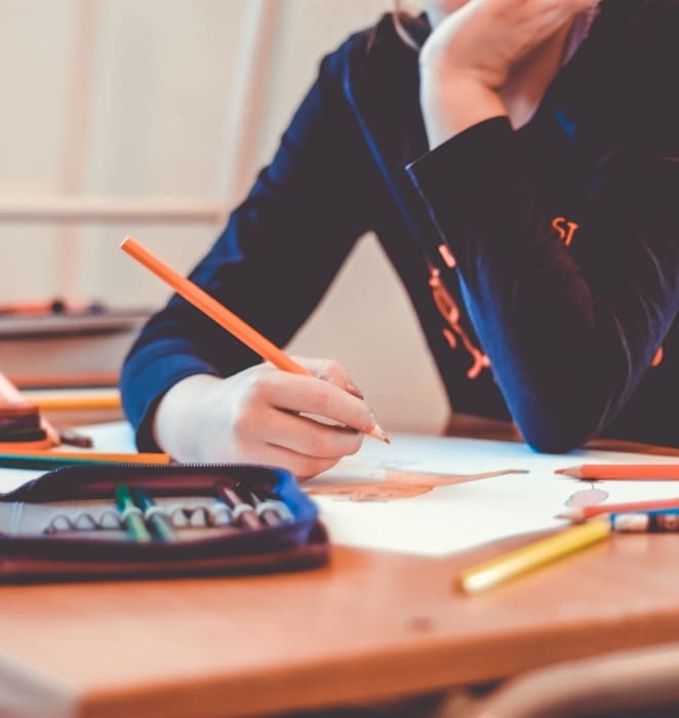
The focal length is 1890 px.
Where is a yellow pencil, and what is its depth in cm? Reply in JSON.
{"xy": [532, 556], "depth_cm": 77.9}
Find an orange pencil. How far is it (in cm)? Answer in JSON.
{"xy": [221, 315], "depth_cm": 97.5}
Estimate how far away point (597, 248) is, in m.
1.15
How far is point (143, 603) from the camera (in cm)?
73.4
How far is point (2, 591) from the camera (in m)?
0.75
